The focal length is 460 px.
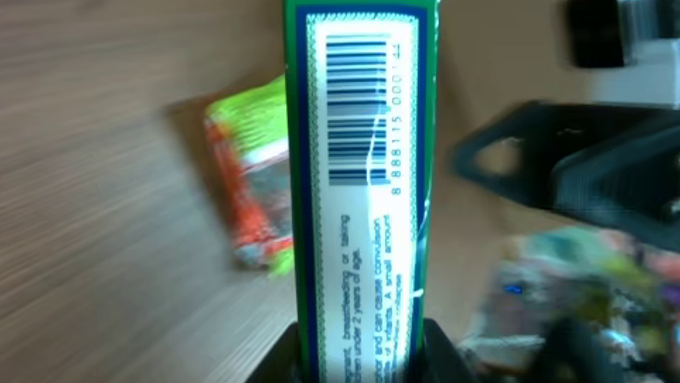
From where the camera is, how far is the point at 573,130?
0.25m

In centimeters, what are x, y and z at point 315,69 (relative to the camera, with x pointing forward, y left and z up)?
(6.4, 0.3, 1.7)

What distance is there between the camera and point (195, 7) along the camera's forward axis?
38.2 cm

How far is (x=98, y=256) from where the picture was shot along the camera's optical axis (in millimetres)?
288

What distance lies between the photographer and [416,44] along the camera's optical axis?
0.208 ft

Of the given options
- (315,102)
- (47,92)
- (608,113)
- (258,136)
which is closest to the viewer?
(315,102)

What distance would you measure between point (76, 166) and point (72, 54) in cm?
7.3

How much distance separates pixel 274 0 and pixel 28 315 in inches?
13.80

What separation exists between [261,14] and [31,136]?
0.25 metres

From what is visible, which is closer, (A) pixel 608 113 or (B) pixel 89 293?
(A) pixel 608 113

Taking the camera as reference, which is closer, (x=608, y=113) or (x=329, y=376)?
(x=329, y=376)

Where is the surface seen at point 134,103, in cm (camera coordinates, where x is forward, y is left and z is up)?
(32.5, 14.3, 6.1)

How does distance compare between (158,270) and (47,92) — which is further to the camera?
(158,270)

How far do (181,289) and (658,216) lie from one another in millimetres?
290

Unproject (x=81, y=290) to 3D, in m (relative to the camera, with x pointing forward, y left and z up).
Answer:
(0.277, 0.152, -0.058)

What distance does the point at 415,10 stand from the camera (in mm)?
62

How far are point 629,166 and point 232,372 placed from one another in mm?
300

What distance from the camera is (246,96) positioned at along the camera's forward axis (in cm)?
36.3

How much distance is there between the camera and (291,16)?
0.06 metres

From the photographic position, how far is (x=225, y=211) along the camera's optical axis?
0.37 metres

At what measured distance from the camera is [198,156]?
1.183 ft

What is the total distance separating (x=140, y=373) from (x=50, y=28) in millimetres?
222

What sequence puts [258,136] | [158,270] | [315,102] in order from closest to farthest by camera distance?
[315,102]
[158,270]
[258,136]
